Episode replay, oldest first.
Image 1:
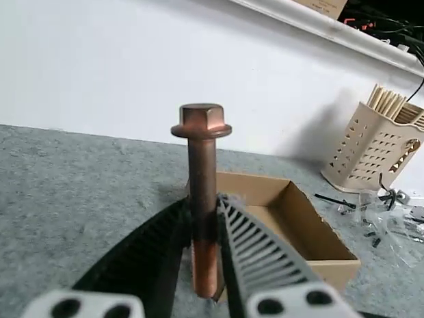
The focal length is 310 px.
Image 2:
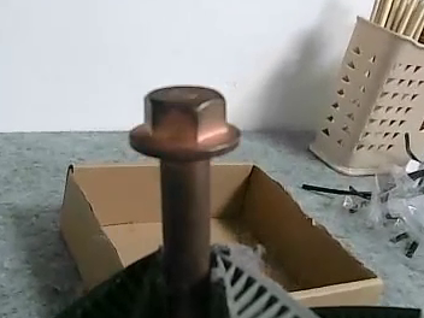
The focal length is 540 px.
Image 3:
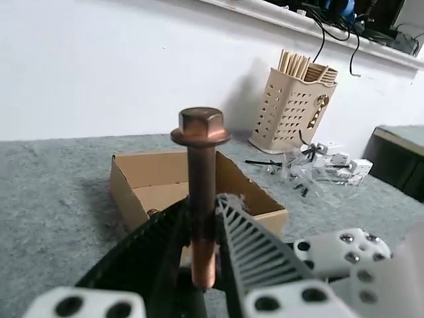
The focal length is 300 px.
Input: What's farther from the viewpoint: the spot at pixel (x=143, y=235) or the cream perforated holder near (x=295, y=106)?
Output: When the spot at pixel (x=143, y=235) and the cream perforated holder near (x=295, y=106) are compared by camera distance, the farther is the cream perforated holder near (x=295, y=106).
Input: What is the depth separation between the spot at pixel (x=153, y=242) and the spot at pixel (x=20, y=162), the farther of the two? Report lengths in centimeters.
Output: Relative to the camera, the spot at pixel (x=20, y=162) is deeper than the spot at pixel (x=153, y=242) by 29 centimetres.
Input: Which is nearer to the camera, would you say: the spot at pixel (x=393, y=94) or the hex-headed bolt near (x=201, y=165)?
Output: Between the spot at pixel (x=393, y=94) and the hex-headed bolt near (x=201, y=165), the lens is nearest to the hex-headed bolt near (x=201, y=165).
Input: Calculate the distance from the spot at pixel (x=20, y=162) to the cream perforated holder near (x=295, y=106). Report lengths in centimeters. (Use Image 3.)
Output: Taking depth into account, the spot at pixel (x=20, y=162) and the cream perforated holder near (x=295, y=106) are 47 centimetres apart.
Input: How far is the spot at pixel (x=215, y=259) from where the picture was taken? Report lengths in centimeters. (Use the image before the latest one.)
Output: In camera coordinates, the spot at pixel (x=215, y=259) has a depth of 12 centimetres.
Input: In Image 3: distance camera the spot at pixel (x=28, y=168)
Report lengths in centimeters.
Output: The distance between the camera and the spot at pixel (x=28, y=168) comes out to 38 centimetres.
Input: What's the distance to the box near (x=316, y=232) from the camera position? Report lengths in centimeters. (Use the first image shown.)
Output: Along the camera's viewing axis, the box near (x=316, y=232) is 38 centimetres out.
